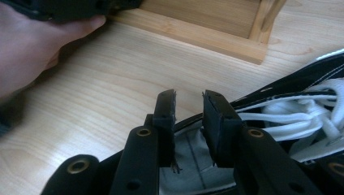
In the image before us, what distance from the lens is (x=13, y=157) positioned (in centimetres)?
18.1

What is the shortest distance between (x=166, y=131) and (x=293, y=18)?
21.7 cm

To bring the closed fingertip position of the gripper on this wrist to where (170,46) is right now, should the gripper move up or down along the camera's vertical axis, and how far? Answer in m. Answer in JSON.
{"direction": "up", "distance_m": 0.066}

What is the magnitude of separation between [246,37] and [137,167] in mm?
190

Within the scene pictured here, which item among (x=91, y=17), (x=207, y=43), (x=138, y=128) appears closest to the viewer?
(x=138, y=128)

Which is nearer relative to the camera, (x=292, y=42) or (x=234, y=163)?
(x=234, y=163)

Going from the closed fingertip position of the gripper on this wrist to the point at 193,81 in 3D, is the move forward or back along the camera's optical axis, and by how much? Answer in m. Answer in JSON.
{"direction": "forward", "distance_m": 0.077}

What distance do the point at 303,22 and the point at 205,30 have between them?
11.3 centimetres

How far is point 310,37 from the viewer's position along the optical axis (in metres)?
0.193

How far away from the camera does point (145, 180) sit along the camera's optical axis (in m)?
0.049

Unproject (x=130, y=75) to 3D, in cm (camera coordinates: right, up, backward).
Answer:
(-4.7, 2.4, -19.8)

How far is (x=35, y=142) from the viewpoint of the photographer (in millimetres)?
184

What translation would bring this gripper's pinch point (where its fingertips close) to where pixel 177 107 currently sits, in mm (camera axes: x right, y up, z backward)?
(-3, -4, -69)

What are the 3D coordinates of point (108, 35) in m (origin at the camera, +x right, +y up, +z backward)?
(-0.077, 0.076, -0.217)

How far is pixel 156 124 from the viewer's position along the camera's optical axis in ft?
0.253

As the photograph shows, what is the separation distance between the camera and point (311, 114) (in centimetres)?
10.4

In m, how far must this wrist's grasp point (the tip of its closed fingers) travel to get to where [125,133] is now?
0.092

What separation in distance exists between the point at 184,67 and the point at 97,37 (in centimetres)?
11.7

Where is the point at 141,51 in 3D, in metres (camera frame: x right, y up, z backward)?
(-0.035, 0.053, -0.206)

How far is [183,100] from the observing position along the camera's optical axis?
18.3 centimetres

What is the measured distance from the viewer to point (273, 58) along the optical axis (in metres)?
0.189

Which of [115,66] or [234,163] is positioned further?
[115,66]

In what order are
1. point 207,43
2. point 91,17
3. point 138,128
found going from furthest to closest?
1. point 207,43
2. point 91,17
3. point 138,128

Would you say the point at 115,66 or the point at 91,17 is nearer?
the point at 91,17

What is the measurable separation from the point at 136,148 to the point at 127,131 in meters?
0.122

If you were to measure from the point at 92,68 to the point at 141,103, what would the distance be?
0.244 feet

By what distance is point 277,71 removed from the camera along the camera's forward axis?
0.184 meters
